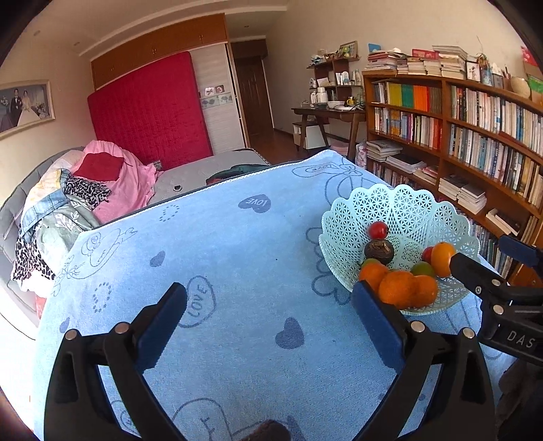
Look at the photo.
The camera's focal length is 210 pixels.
Which object, point (x=322, y=299) or the blue-clothed desk seen at (x=238, y=258), has more distance to the camera? Reply in plain English.
It's the blue-clothed desk seen at (x=238, y=258).
Is point (x=302, y=271) or is point (x=168, y=137) the farther one from the camera? Reply in plain English.
Point (x=168, y=137), it's more distant.
Camera-to-point (x=410, y=170) range in inches? A rough figure will do. Reply in plain English.
51 inches or so.
If I drew a straight line from point (x=301, y=370) to the blue-clothed desk seen at (x=238, y=258), how long would it be in inches? A rough figure will do. Reply in plain English.
That's roughly 7 inches.
Which one is closer to the lens, point (x=246, y=375) or point (x=241, y=146), in this image? Reply in plain English.
Point (x=246, y=375) is closer to the camera.
Is point (x=301, y=370) out past 14 inches from the camera? (yes/no)
no
